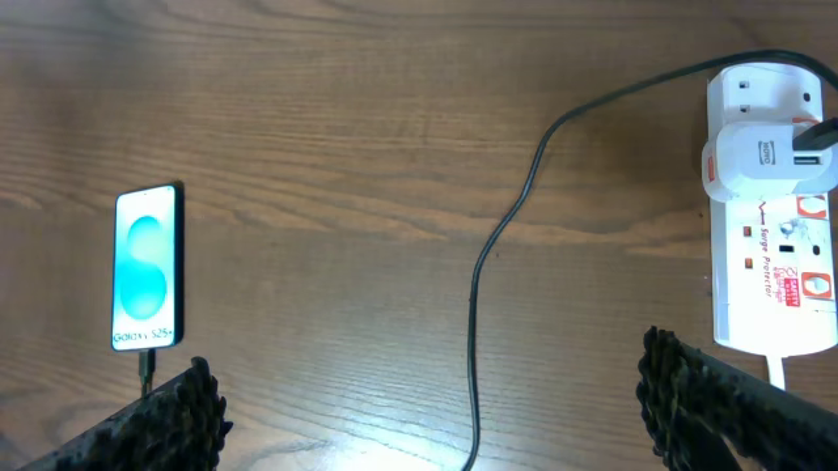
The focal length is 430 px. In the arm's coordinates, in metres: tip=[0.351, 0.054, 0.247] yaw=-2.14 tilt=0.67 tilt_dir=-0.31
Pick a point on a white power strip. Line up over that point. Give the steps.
White power strip: pixel (775, 283)
Where the gripper would land: (479, 345)
Offset right in the image ≈ 0.196 m
Offset up in the image ≈ 0.044 m
Image right, in the arm's axes = (cos(yaw), sin(yaw)) = (cos(-2.14), sin(-2.14)) = (-0.539, -0.842)
Image up, in the arm's axes = (-sin(yaw), cos(yaw)) = (0.842, -0.539)
Move = offset right × image right + offset up × image up = 0.196 × (-0.539, -0.842) + 0.044 × (0.842, -0.539) = (-0.069, -0.189) m
Target = tip + move = (0.351, 0.054) + (-0.069, -0.189) = (0.282, -0.135) m
Distance to move = √((-0.069)² + (-0.189)²) = 0.201 m
Already lined up (within 0.02 m)? 0.201 ≥ 0.02, so no
